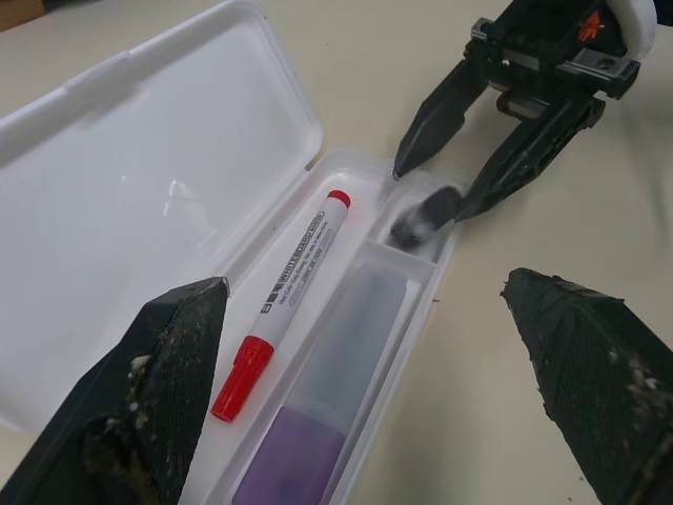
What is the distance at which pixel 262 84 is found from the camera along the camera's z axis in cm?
21.9

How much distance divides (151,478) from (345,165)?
211mm

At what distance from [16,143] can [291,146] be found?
0.420 ft

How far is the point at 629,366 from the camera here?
0.062m

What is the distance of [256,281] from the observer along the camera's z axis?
0.202 metres

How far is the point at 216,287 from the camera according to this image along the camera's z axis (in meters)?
0.097

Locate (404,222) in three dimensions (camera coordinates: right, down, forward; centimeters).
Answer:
(3.5, -1.7, 21.4)

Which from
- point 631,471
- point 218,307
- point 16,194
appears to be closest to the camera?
point 631,471

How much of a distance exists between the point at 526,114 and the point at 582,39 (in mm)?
37

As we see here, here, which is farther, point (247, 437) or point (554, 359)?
point (247, 437)

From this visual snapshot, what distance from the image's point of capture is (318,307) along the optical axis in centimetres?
19.6

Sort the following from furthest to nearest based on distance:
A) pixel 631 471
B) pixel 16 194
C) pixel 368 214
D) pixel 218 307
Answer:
pixel 368 214
pixel 16 194
pixel 218 307
pixel 631 471

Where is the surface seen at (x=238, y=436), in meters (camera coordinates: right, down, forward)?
(-0.039, 0.071, 0.161)

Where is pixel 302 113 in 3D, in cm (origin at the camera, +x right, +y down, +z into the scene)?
(-2.0, -8.1, 23.6)

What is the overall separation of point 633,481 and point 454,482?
0.101m

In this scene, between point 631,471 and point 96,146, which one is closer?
point 631,471

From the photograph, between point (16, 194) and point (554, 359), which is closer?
point (554, 359)

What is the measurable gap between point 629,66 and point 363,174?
135 millimetres

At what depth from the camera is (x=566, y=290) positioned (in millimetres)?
81

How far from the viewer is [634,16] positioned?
18.1cm

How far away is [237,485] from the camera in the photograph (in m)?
0.150

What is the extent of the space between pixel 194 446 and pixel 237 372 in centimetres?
8.4

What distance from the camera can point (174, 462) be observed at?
0.228 ft
